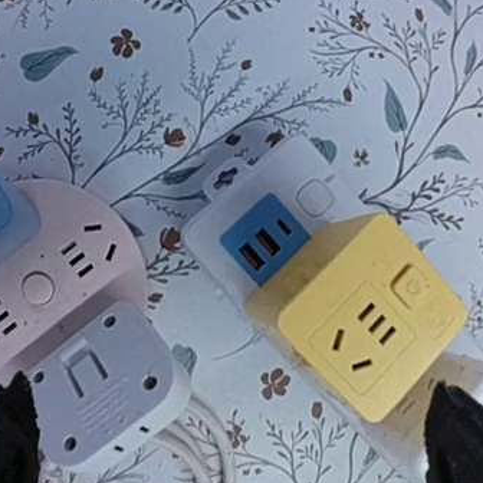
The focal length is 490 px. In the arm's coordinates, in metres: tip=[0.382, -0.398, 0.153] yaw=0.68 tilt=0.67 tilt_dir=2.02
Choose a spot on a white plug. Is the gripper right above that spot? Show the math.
White plug: pixel (111, 388)
Where the gripper would land: (181, 331)
Offset right in the picture ≈ -0.031 m
Offset up in the picture ≈ -0.015 m
Picture right, in the arm's axes = (cos(yaw), sin(yaw)) = (cos(0.68), sin(0.68)) = (0.778, 0.629)
Picture up, in the arm's axes = (-sin(yaw), cos(yaw)) = (-0.629, 0.778)
Move = offset right × picture right + offset up × picture up = -0.031 × (0.778, 0.629) + (-0.015) × (-0.629, 0.778) = (-0.015, -0.031) m
Goal = tip + move = (0.382, -0.398) + (-0.015, -0.031) = (0.367, -0.429) m
Length of the move = √((-0.015)² + (-0.031)²) = 0.034 m
Lined up (within 0.02 m)? 0.034 ≥ 0.02, so no
